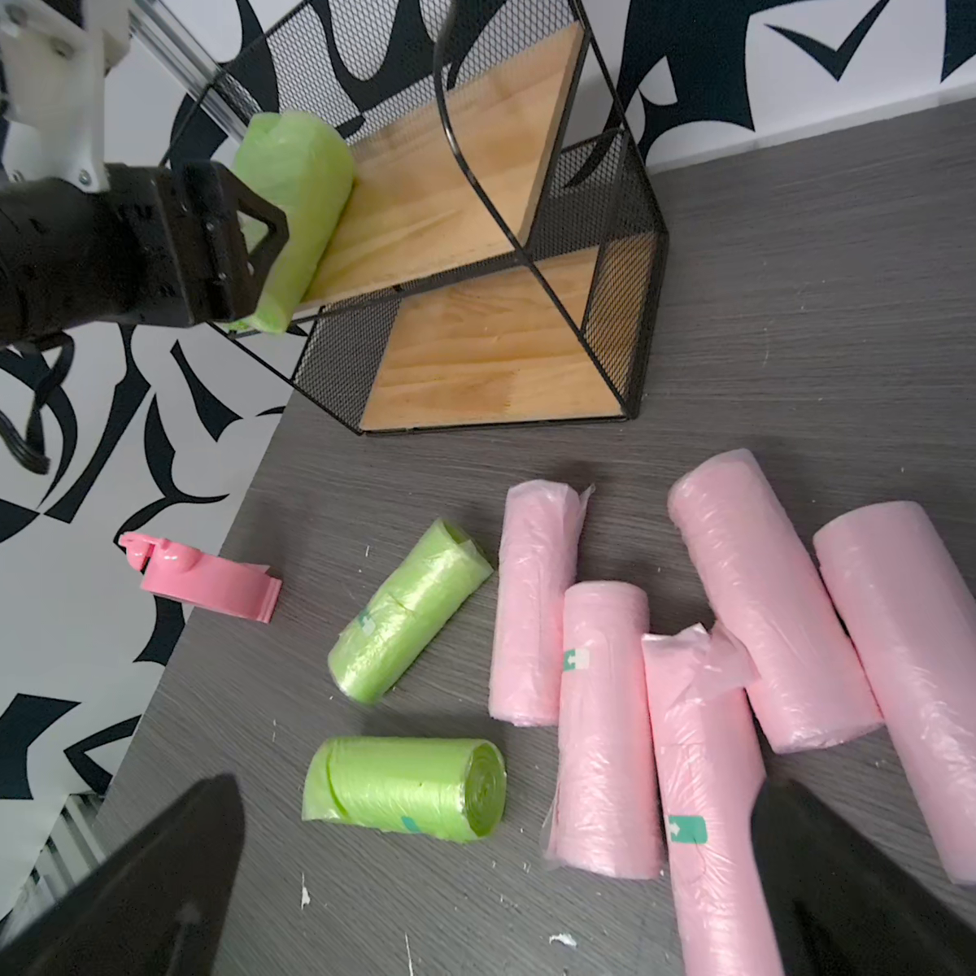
<question>if the hand moves 9 inches straight ahead, does it still fall short of the labelled pink roll at pixel column 706, row 787</question>
<answer>No.</answer>
<question>gripper has to go left to reach the labelled pink roll at pixel column 706, row 787?</question>
<answer>No.</answer>
